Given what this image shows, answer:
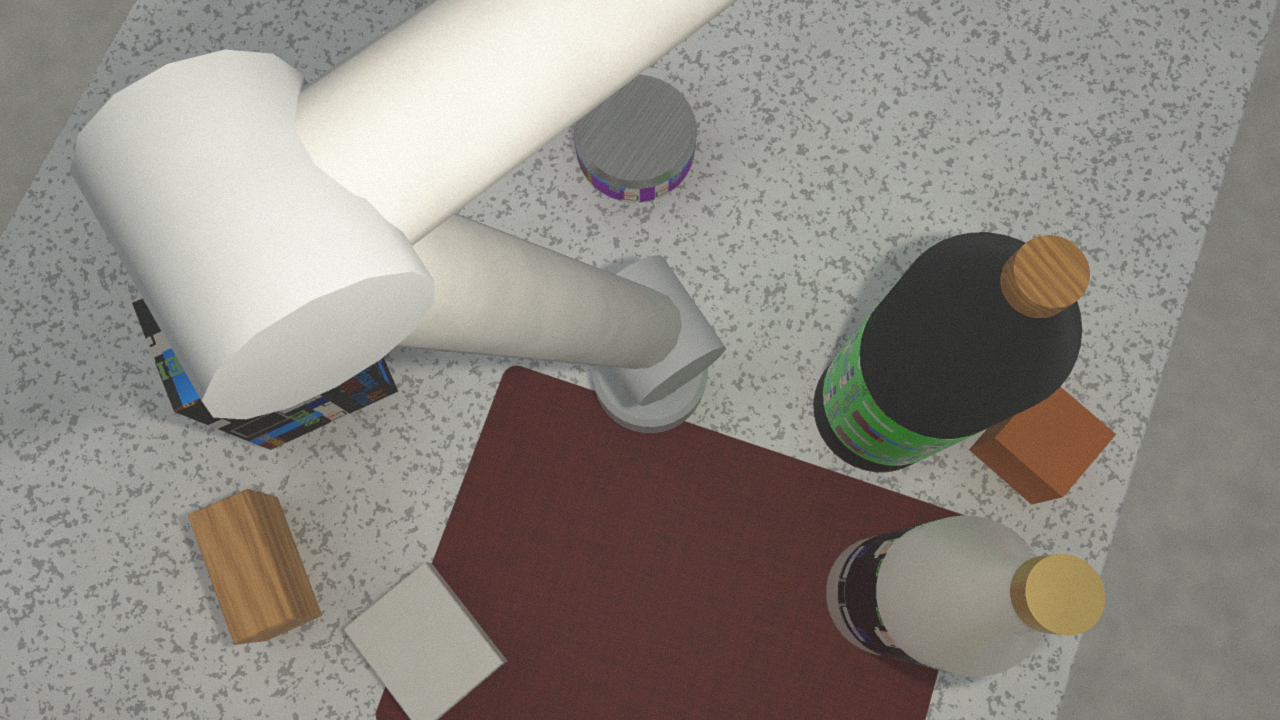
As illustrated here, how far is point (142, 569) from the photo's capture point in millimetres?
697

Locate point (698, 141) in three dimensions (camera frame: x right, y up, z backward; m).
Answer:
(0.042, 0.157, -0.763)

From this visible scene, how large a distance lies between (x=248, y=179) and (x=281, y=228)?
1.3 centimetres

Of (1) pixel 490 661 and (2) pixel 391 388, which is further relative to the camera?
(2) pixel 391 388

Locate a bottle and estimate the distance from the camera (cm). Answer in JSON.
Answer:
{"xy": [959, 595], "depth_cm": 46.8}

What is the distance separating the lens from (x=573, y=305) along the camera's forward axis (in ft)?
1.303

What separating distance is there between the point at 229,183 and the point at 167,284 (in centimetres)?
2.5

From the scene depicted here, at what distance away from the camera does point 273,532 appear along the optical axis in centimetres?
66.4

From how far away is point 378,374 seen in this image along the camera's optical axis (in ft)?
2.185

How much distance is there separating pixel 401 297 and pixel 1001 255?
0.296 metres

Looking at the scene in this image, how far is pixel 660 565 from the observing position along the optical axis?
69.6cm

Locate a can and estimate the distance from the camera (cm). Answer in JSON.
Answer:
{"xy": [637, 141], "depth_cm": 72.5}

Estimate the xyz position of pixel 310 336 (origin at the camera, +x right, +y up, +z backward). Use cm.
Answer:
(-7.2, 0.5, -23.1)

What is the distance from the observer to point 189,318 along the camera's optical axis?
8.66 inches

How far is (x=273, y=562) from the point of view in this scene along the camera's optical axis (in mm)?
641

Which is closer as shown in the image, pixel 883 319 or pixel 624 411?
pixel 883 319

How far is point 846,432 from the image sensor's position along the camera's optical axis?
2.136 ft

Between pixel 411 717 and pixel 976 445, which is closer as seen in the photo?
pixel 411 717

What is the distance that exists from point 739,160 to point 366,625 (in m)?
0.405
